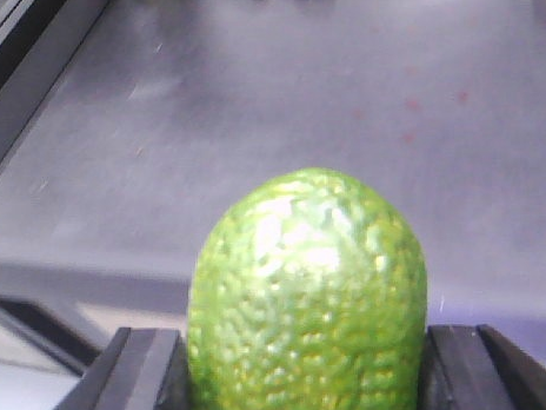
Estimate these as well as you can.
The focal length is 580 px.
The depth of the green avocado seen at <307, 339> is 10 cm.
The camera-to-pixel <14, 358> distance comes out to 129 cm.
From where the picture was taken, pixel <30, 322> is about 107 cm away.
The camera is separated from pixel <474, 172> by 57 cm.
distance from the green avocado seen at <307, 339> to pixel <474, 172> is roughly 51 cm
